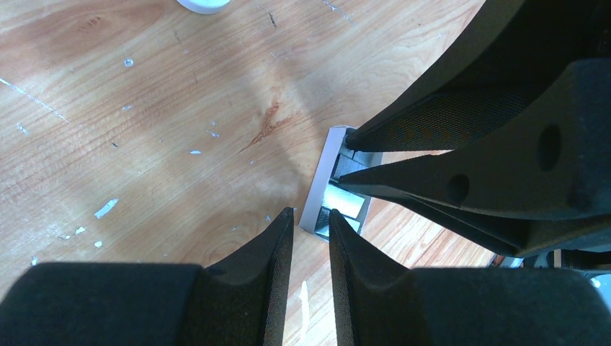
### How far does the camera sit from point 322,298? (in cm) Number only.
17.0

### How far do you reckon point 498,262 is from point 439,78? (in cm) Number only.
23.1

### How far into the scene is point 498,262, counting from the camera? (in cm) Number only.
26.4

### Quick one: depth of point 499,158? (in cm) Number only.
6.5

### Which is closer to the camera if you compare point 480,114 and point 281,44?
point 480,114

### How far away does point 439,78 sit from the point where this was shot? (in cm) Number only.
9.8

### Determine whether point 564,28 is located at a distance greater than 3 centimetres from the camera. Write 1 for yes and 0 for no.
1

